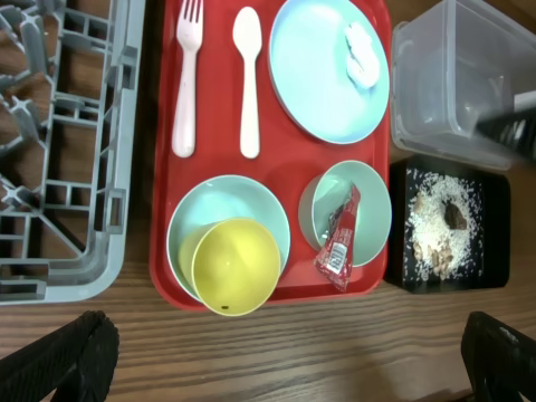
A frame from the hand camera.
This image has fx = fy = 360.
fingertips short of the red tray seen at (295, 158) after moving the gripper 6 inches forward?
Yes

Tell me: does a rightward step of the gripper take it toward the cup?
No

To bring the red tray seen at (295, 158) over to the cup, does the robot need to move it down or up in the image?
Down

